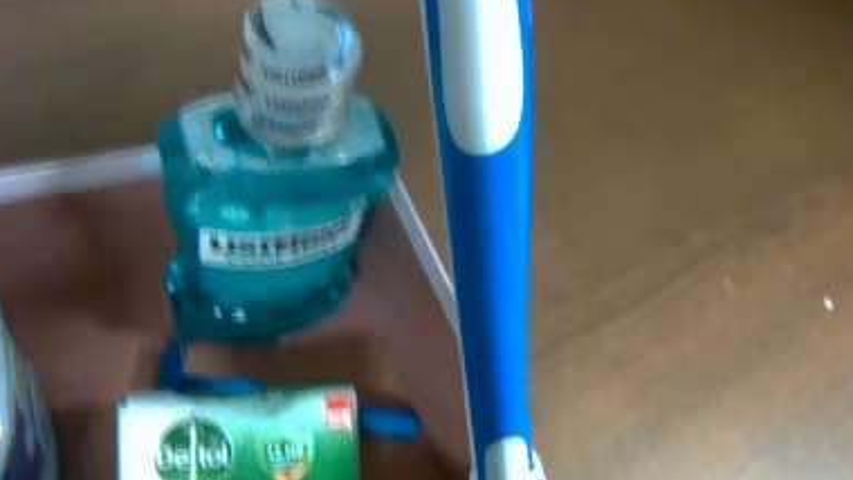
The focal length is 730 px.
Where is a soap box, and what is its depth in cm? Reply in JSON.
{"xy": [236, 463], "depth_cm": 27.7}
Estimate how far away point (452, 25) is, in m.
0.06
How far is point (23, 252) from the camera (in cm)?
25.7
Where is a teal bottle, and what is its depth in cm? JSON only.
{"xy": [281, 149], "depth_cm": 21.6}
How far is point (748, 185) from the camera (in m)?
0.51
